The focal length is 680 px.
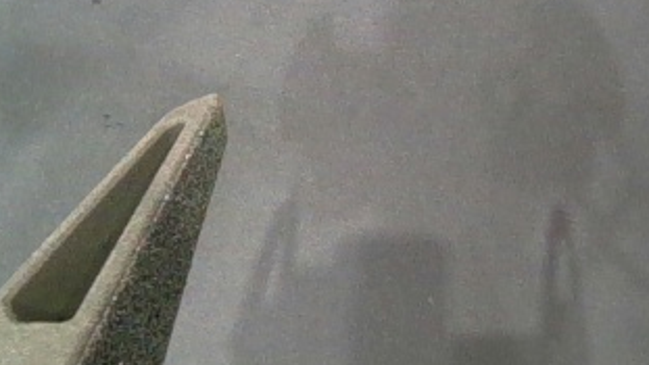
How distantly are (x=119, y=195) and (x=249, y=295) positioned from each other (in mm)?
161

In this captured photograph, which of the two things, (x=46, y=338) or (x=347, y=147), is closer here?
(x=46, y=338)

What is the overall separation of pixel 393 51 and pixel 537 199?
0.080 meters

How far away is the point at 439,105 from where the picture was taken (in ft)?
0.845

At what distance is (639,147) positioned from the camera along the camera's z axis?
0.252 m

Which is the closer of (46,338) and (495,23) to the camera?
(46,338)

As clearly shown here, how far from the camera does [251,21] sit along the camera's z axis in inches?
10.37

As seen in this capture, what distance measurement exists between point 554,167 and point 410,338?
0.279ft

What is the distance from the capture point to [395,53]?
10.22 inches

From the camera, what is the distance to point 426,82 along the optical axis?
0.847 feet

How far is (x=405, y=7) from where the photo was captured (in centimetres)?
26.0

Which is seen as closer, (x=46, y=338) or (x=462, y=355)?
(x=46, y=338)

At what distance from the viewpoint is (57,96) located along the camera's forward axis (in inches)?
10.48

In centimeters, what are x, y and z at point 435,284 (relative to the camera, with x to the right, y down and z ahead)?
(4.2, 3.8, 25.4)

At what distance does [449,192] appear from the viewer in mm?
256

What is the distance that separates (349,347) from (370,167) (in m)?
0.067

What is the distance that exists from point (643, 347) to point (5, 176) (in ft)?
0.809

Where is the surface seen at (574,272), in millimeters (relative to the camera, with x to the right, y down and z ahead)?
(96, 35, 251)

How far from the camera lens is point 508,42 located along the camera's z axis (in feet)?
0.843

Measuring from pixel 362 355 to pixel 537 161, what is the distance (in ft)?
0.324

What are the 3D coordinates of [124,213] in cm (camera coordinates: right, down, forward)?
(-2.8, 0.4, 10.1)
